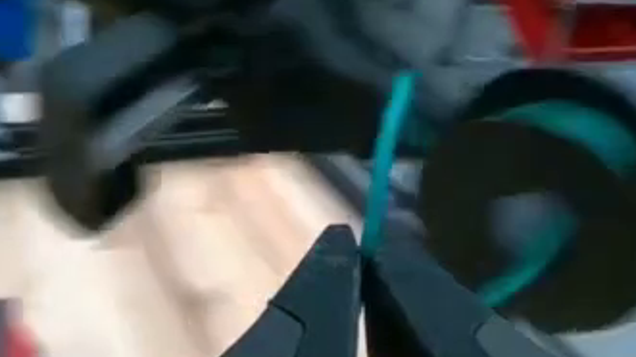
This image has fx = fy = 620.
Please estimate how far pixel 285,187 lies from pixel 556,254.
[A] 453 mm
[B] 259 mm
[C] 792 mm
[D] 148 mm
Answer: [A]
From the camera, how far is pixel 0,31?
[A] 4836 mm
[B] 8067 mm
[C] 1738 mm
[D] 2899 mm
Answer: [C]
Which is farther from the spot the photo was taken from, pixel 116,252 or pixel 285,187?
[A] pixel 116,252
[B] pixel 285,187
Answer: [B]
Depth comparison between pixel 221,225 and pixel 556,204: which is farther?
[A] pixel 221,225
[B] pixel 556,204
Answer: [A]
